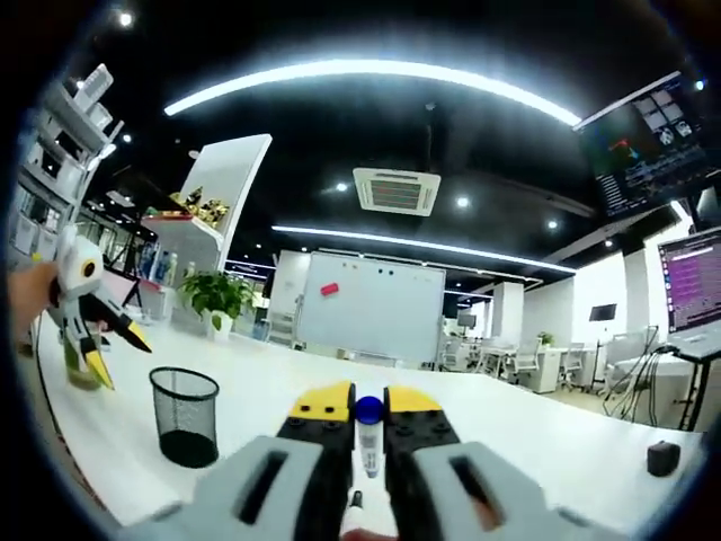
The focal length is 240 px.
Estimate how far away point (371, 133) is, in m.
2.464
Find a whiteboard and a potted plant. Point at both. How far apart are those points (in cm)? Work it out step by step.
Whiteboard: pixel (384, 310), depth ≈ 144.3 cm
Potted plant: pixel (219, 295), depth ≈ 84.0 cm
Gap in the image plane ≈ 72.8 cm
Depth gap = 144.3 - 84.0 = 60.3 cm
Total distance = √(gap in the image plane² + depth gap²) = √(72.8² + 60.3²) = 94.5 cm
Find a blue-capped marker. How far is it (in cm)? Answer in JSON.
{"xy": [368, 408], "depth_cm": 9.5}
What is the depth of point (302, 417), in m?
0.069
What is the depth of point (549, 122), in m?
1.671
